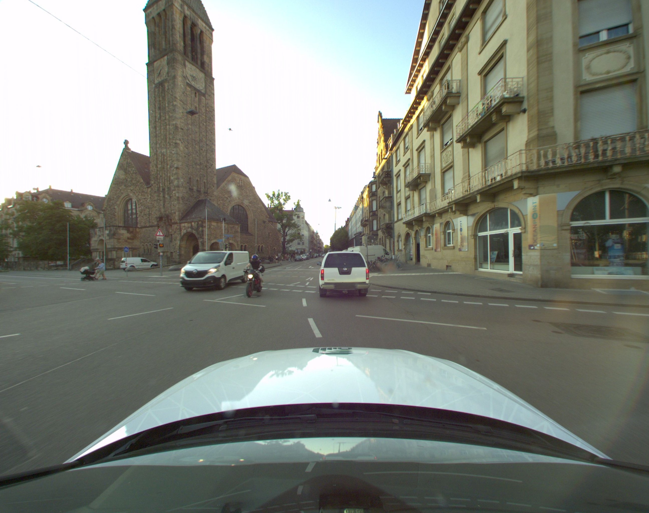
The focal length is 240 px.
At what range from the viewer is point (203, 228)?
34.3m

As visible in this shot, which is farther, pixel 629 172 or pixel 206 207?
pixel 206 207

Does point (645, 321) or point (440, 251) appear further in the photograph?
point (440, 251)

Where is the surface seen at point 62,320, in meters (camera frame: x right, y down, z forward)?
(-7.08, 1.70, 6.45)

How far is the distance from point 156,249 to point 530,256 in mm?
46034

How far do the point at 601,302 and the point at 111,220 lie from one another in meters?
61.3

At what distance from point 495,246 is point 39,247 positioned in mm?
64624

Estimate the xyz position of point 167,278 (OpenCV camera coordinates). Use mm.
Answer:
(-13605, 1984, 20512)

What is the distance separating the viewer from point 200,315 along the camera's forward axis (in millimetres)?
6533

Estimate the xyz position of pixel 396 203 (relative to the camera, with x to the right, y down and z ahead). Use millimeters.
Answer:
(8790, -6640, 31393)

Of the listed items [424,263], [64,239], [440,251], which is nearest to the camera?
[440,251]

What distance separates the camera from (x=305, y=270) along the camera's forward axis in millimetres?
26608

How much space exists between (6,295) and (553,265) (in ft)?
79.4

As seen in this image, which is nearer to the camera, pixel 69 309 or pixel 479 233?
pixel 69 309

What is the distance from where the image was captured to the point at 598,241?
36.0 feet

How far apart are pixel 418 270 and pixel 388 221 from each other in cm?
1597

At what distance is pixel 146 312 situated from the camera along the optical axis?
23.2 ft

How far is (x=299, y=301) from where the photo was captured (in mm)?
8305

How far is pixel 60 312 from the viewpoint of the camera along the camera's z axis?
7.39 metres

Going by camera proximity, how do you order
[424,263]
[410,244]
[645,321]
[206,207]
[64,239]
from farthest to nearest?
[64,239]
[206,207]
[410,244]
[424,263]
[645,321]

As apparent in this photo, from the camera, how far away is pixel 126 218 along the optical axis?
143 feet

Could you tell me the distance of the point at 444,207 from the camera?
17.3m

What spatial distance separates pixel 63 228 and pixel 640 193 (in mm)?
66745
